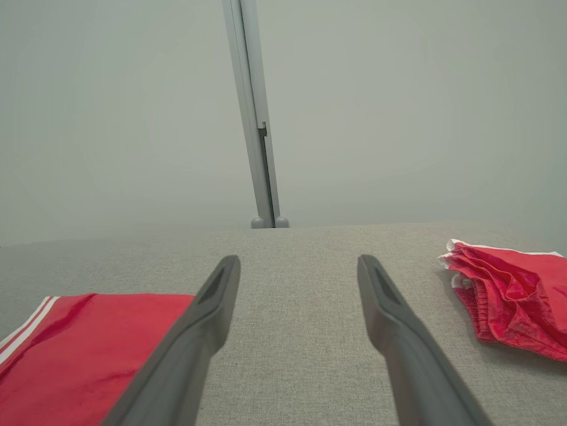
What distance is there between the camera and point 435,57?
25.74 inches

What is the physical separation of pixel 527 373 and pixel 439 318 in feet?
0.272

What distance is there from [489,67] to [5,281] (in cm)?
101.0

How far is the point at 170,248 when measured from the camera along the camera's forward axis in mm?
487

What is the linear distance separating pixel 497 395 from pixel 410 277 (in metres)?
0.154

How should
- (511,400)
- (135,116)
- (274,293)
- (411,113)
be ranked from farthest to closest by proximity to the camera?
(135,116) > (411,113) > (274,293) > (511,400)

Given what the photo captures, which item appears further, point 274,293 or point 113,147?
point 113,147

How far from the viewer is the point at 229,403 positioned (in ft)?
0.755

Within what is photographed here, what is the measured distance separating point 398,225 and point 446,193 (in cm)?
36.6

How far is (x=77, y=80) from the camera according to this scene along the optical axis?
0.769 metres

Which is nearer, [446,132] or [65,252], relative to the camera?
[65,252]

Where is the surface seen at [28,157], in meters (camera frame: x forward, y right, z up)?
(0.877, -0.759, 0.164)

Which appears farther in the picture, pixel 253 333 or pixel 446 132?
pixel 446 132

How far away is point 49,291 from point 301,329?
0.364 m

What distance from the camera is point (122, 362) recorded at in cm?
25.0

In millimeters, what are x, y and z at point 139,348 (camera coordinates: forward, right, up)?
(264, -135, -126)

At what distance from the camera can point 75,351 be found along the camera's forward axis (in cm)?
26.5

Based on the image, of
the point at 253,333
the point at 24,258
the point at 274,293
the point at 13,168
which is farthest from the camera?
the point at 13,168

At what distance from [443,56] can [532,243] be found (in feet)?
1.479

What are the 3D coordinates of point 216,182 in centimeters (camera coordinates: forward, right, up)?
(85.0, -19.4, 8.6)

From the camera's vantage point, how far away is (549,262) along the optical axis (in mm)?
313

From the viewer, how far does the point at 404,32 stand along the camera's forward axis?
0.643 metres

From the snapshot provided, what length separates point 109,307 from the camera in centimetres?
31.8
